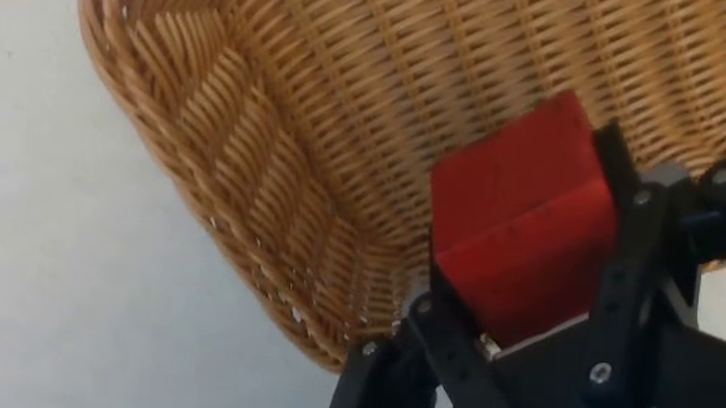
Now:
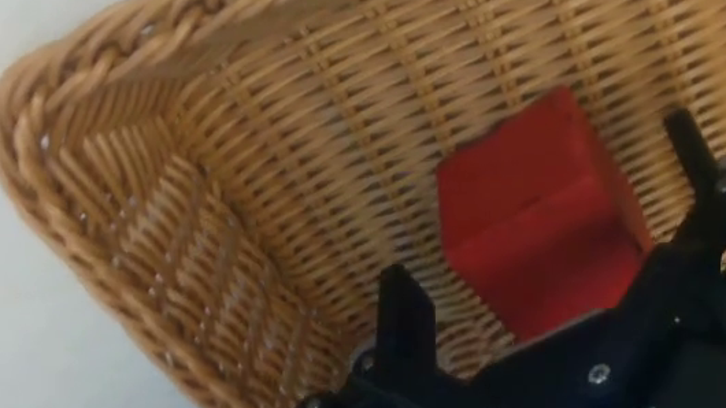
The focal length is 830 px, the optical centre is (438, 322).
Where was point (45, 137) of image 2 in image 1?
[125, 7]
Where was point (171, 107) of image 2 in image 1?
[227, 1]
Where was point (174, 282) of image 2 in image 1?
[224, 154]
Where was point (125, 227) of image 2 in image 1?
[185, 98]
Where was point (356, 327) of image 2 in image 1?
[377, 223]
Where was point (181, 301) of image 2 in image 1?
[229, 171]
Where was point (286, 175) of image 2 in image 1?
[323, 71]
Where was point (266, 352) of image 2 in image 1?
[298, 231]
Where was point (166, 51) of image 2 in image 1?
out of view
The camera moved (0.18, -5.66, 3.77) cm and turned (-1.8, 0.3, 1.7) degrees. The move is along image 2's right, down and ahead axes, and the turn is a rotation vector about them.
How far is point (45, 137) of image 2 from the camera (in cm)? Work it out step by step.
Same point in image 1: (125, 7)
Lens distortion: small
With the camera's turn undone = (125, 7) rotated by (1.8, -0.3, -1.7) degrees = (106, -14)
Disparity in y = -14 - 137 = -151 px
Pixels from centre = -14 - 322 = -336 px
Depth = (focal length * move down - pixels from centre * move ahead) / disparity = (830 * (-5.66) - (-336) * 3.77) / (-151) = (-4697.8 - (-1266.72)) / (-151) = -3431.08 / (-151) = 22.7 cm
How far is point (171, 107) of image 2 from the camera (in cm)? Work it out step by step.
Same point in image 1: (227, 1)
Lens distortion: small
With the camera's turn undone = (227, 1) rotated by (1.8, -0.3, -1.7) degrees = (210, -23)
Disparity in y = -23 - 107 = -130 px
Pixels from centre = -23 - 322 = -345 px
Depth = (focal length * move down - pixels from centre * move ahead) / disparity = (830 * (-5.66) - (-345) * 3.77) / (-130) = (-4697.8 - (-1300.65)) / (-130) = -3397.15 / (-130) = 26.1 cm
